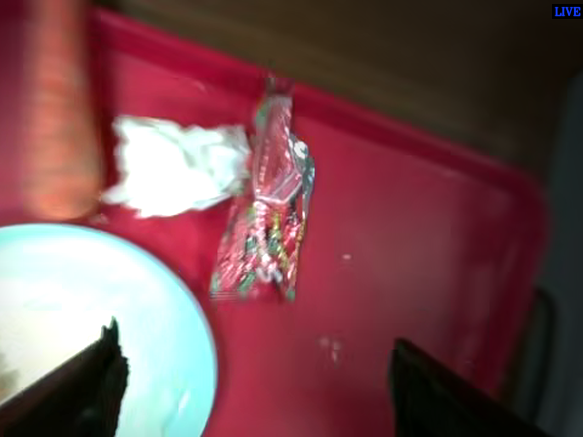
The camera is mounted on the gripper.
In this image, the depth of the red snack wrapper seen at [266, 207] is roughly 9 inches.
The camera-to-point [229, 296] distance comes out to 10 inches.
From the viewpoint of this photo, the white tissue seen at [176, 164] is 8 inches away.
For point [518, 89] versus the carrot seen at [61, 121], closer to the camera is the carrot seen at [61, 121].
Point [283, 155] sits 9 inches from the camera.
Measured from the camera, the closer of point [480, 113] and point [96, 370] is point [96, 370].
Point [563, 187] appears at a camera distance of 12 inches.
